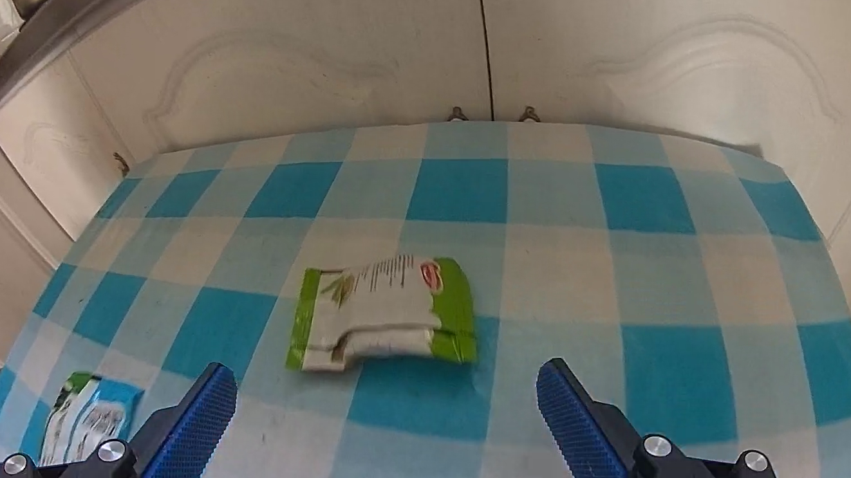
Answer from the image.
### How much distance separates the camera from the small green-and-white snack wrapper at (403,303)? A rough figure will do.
Approx. 0.16 m.

